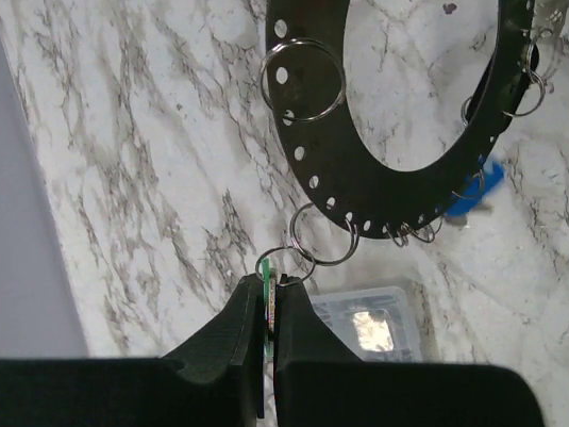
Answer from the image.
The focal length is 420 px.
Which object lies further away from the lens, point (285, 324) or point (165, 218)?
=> point (165, 218)
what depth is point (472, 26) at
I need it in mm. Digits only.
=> 302
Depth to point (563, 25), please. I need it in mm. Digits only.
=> 276
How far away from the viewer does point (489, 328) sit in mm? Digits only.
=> 333
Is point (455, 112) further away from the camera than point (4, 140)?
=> nope
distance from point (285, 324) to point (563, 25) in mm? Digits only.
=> 298
